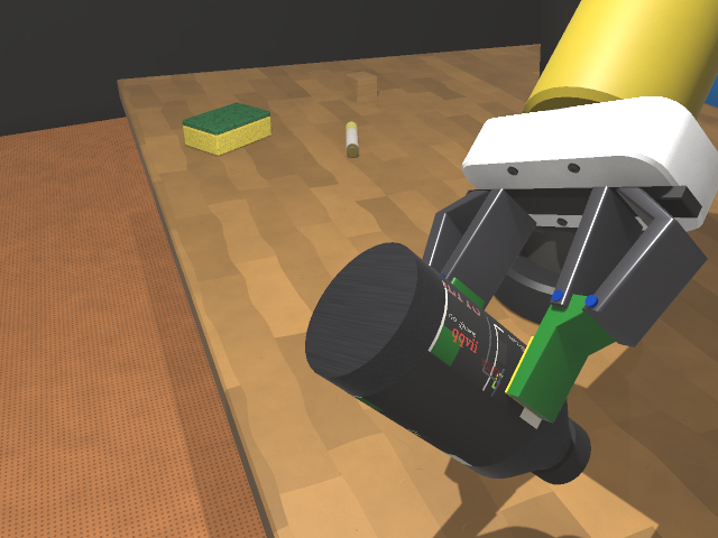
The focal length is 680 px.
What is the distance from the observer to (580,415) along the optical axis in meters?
0.435

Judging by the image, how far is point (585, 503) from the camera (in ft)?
1.229

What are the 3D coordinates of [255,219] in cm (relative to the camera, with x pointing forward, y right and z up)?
(66.8, -10.1, 4.9)

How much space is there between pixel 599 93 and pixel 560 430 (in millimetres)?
137

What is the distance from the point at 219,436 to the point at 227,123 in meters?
0.756

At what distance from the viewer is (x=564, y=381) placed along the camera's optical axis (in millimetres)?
254

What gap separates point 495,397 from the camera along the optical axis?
246mm

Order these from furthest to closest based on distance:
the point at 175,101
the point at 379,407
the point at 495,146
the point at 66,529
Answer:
the point at 66,529, the point at 175,101, the point at 495,146, the point at 379,407

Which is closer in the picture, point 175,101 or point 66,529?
point 175,101

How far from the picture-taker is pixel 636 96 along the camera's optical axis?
0.892 ft

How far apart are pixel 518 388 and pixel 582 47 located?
0.491ft

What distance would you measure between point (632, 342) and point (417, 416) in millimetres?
83

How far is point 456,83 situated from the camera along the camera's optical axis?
1.085 meters

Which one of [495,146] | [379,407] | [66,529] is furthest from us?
[66,529]

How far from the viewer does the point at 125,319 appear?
1.697 metres

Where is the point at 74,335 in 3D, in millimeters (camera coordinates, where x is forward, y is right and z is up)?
(1640, -678, -159)

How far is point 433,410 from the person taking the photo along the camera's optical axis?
0.240 meters

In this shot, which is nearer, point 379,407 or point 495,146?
point 379,407

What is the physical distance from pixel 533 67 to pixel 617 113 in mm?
979

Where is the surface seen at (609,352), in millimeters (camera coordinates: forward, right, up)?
(491, 182, -61)

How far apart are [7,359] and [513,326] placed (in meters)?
1.398

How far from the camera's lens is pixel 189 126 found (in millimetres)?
814
